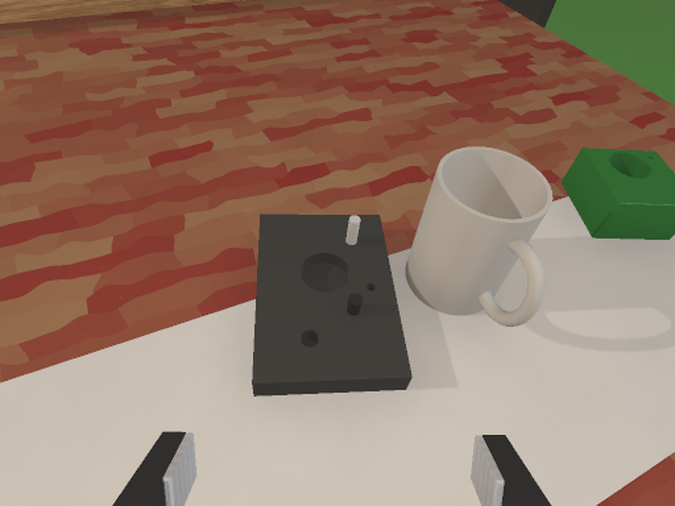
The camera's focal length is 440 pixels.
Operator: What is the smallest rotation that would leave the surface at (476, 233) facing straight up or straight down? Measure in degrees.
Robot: 90
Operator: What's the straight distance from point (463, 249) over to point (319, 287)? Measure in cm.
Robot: 10.7
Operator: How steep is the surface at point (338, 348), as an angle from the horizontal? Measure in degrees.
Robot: 0
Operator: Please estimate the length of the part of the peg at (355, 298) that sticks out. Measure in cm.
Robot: 1.3
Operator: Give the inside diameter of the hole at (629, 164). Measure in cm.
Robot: 3.7
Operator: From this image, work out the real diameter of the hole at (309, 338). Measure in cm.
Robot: 1.2
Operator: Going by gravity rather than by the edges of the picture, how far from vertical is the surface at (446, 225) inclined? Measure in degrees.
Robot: 0
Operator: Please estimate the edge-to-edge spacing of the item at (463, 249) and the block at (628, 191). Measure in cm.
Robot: 11.3
